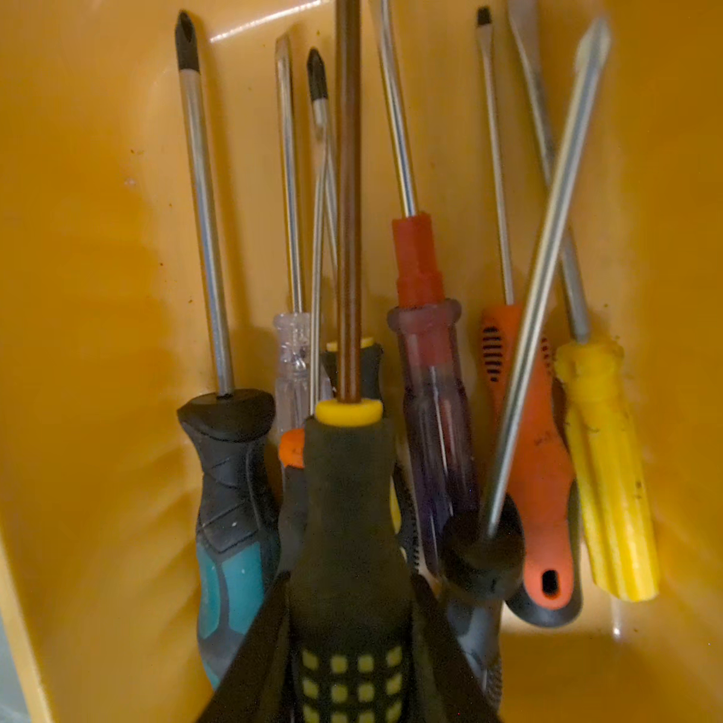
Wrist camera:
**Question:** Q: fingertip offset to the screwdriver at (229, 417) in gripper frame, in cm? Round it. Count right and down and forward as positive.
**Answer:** -3, -2, 3

